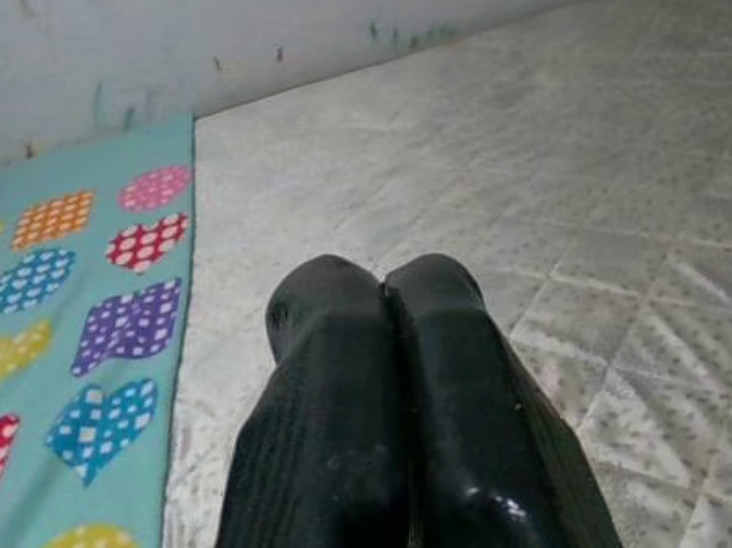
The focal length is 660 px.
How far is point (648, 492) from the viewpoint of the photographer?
52.2 centimetres

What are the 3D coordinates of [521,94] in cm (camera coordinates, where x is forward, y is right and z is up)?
(107.3, 25.2, 29.1)

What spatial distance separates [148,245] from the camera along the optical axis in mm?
960

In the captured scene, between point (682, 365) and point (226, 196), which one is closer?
point (682, 365)

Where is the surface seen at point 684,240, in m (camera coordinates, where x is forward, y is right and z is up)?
(0.729, 0.343, 0.036)

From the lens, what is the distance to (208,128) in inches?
49.10

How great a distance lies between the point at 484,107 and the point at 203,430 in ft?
2.249

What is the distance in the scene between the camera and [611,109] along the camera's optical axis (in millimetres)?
976

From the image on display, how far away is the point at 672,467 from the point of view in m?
0.532

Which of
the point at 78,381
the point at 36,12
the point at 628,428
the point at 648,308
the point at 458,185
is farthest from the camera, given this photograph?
the point at 36,12

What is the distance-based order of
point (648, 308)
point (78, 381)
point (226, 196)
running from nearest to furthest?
point (648, 308) → point (78, 381) → point (226, 196)

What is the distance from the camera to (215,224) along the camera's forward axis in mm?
975

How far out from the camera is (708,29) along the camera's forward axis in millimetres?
1098

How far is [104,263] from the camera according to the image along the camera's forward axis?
0.948 m

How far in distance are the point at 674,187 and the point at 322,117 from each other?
60.7 cm

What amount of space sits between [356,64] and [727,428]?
3.316 feet

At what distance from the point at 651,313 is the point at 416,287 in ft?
2.067

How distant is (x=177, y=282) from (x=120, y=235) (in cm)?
19.0

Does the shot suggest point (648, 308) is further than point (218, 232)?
No

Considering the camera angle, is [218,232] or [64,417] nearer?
[64,417]

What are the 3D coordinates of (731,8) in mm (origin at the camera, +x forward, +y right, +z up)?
(1138, 619, 451)

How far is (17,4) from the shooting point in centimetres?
114.9

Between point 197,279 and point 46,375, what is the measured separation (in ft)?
0.725
